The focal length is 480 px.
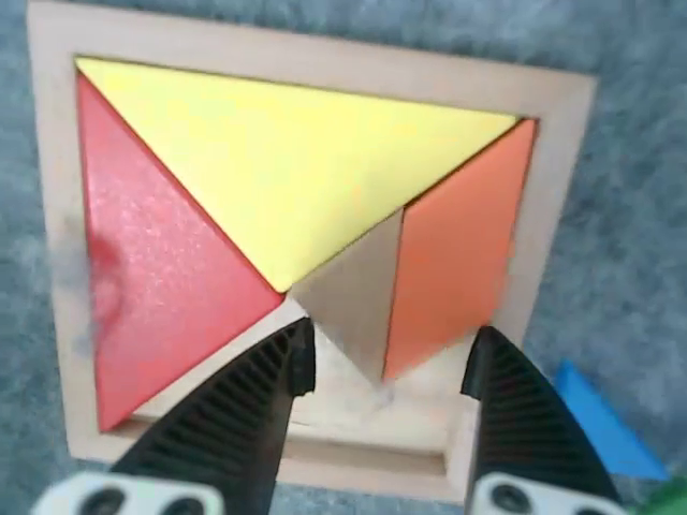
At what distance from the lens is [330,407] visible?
14.2cm

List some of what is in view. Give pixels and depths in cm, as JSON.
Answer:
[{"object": "square wooden tray", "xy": [322, 61], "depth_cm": 10.3}, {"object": "large red triangle", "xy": [162, 268], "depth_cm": 12.0}, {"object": "large yellow triangle", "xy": [301, 162], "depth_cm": 11.0}]

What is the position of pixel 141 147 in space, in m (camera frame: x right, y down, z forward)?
(-0.048, -0.025, 0.109)

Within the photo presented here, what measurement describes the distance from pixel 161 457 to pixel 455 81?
0.09 m

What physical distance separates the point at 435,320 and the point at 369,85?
0.06 meters

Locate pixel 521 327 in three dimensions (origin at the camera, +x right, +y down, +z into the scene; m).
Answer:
(0.043, 0.018, 0.124)

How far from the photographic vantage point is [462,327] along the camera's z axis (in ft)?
0.41

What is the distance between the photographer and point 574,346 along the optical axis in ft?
0.44

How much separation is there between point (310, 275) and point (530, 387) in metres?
0.06

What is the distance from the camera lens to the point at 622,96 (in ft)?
0.37

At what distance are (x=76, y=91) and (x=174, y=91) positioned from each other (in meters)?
0.02

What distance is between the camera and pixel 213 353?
0.13 metres

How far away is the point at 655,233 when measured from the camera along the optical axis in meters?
0.12

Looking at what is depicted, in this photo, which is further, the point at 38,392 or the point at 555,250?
the point at 38,392

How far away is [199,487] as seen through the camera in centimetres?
7.3

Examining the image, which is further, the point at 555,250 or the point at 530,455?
the point at 555,250

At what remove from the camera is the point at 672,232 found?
0.403 ft

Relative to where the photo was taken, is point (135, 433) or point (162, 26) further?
point (135, 433)
